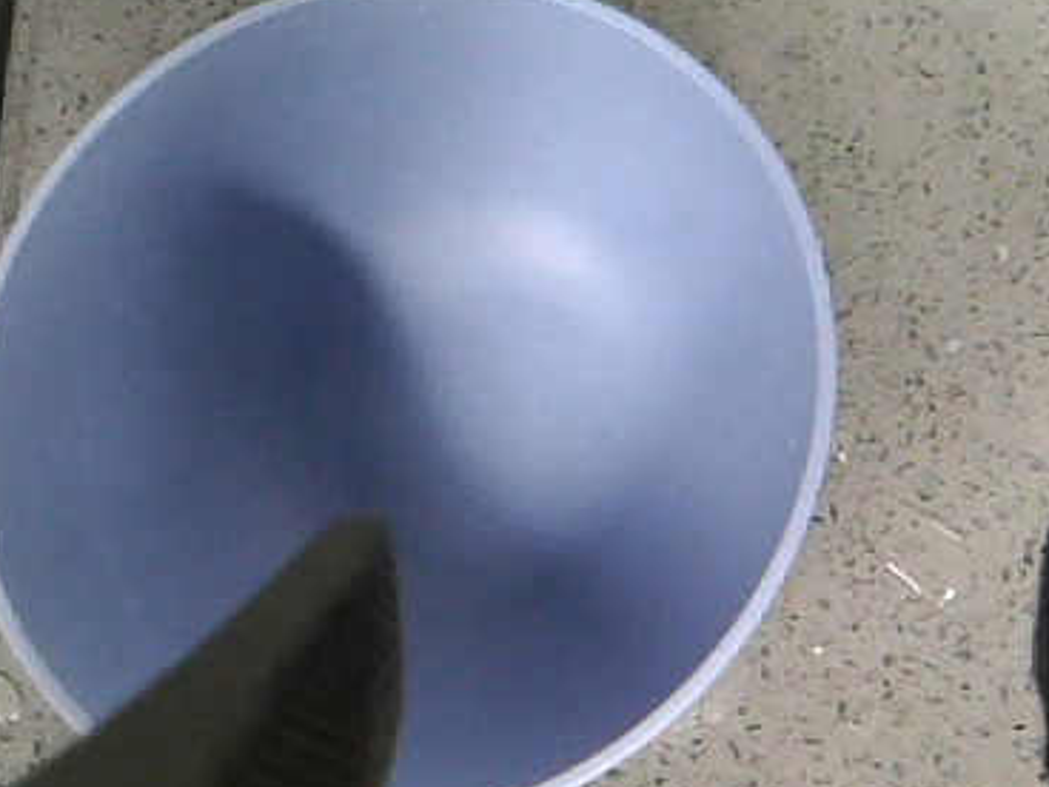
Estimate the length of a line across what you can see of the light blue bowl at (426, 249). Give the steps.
Physical span ≈ 14.8 cm
Edges: (10, 240), (800, 538)
Span in pixels = √((800 − 10)² + (538 − 240)²) = 844 px
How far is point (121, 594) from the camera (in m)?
0.25
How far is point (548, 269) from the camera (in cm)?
30.4
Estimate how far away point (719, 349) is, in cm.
27.2
